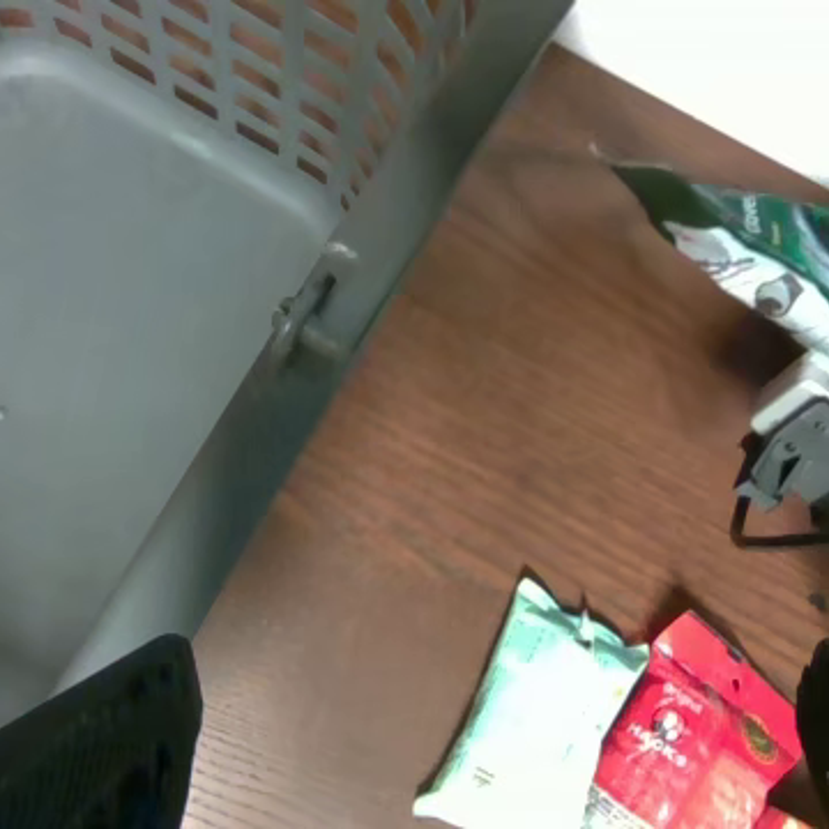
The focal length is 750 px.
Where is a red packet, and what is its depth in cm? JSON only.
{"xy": [701, 749], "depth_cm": 39.6}
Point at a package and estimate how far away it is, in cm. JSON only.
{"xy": [563, 675], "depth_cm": 39.8}
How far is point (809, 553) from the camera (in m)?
0.474
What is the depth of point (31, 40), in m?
0.381
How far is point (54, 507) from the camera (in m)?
0.359
